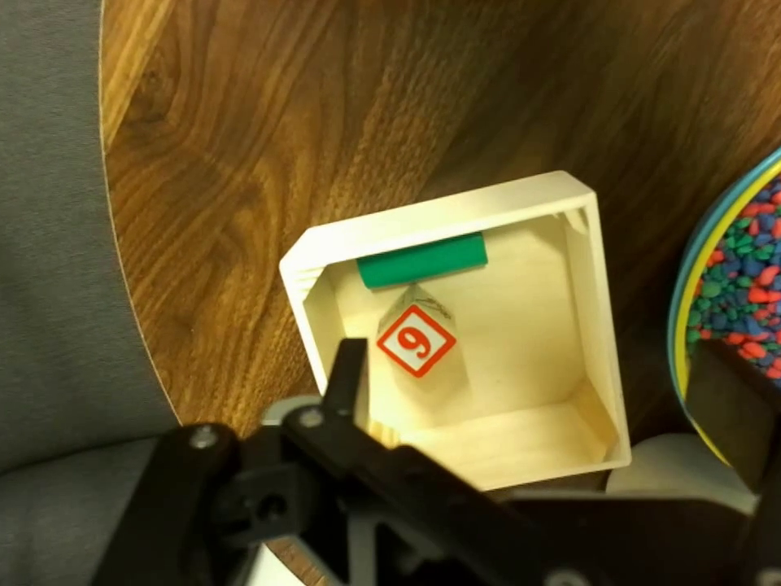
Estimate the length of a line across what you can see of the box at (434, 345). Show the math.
Actual span ≈ 13.3 cm
Endpoints: (311, 367), (610, 315)
Span in pixels = sqrt((610 - 311)^2 + (367 - 315)^2) = 303 px
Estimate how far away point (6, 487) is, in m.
1.06
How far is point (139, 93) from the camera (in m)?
0.28
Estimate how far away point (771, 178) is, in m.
0.24
